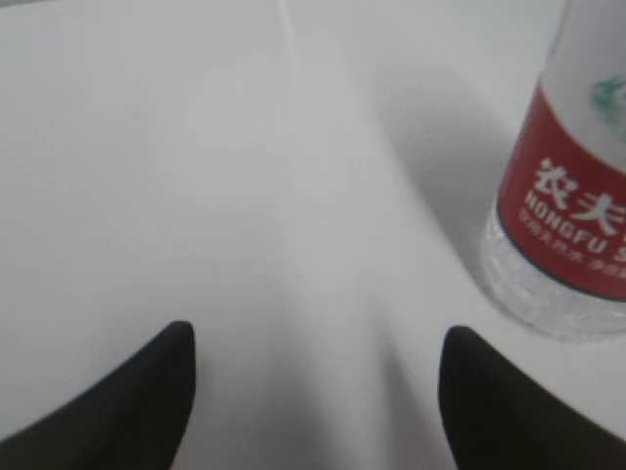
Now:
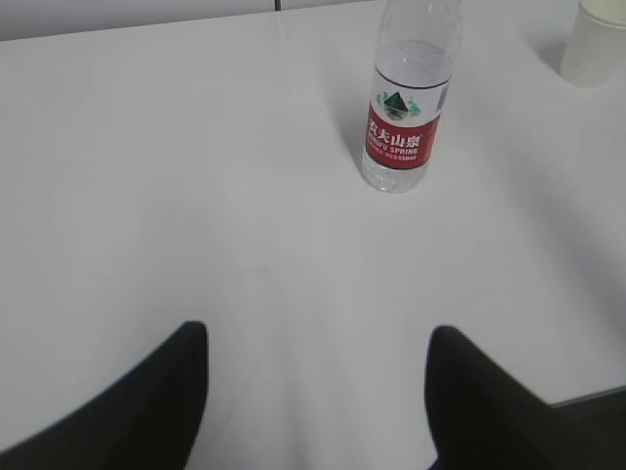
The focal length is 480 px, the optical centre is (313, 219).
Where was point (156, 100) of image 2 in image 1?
[28, 124]
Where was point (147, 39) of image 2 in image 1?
[45, 21]
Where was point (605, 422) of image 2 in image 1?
out of view
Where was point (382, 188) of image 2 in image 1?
[539, 325]
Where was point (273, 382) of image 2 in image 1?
out of view
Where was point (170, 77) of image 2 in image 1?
[68, 81]
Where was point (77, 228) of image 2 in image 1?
out of view
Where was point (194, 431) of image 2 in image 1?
on the gripper
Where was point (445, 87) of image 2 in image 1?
out of view
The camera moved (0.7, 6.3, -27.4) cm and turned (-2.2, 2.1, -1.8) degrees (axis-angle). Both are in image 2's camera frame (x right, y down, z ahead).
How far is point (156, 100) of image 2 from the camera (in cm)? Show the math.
Match in image 1: (28, 124)
Lens distortion: small
With the camera's turn undone = (28, 124) rotated by (2.2, -2.1, 1.8) degrees = (5, 93)
Disparity in x = 5 − 156 = -151 px
Pixels from centre = 5 − 313 = -308 px
Depth = (focal length × move right − pixels from centre × move ahead) ÷ disparity = (480 × 0.7 − (-308) × (-27.4)) ÷ (-151) = (336 − 8439.2) ÷ (-151) = -8103.2 ÷ (-151) = 53.7 cm
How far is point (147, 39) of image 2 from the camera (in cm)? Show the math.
Match in image 1: (45, 21)
Lens distortion: small
With the camera's turn undone = (45, 21) rotated by (2.2, -2.1, 1.8) degrees = (23, -15)
Disparity in x = 23 − 147 = -124 px
Pixels from centre = 23 − 313 = -290 px
Depth = (focal length × move right − pixels from centre × move ahead) ÷ disparity = (480 × 0.7 − (-290) × (-27.4)) ÷ (-124) = (336 − 7946) ÷ (-124) = -7610 ÷ (-124) = 61.4 cm
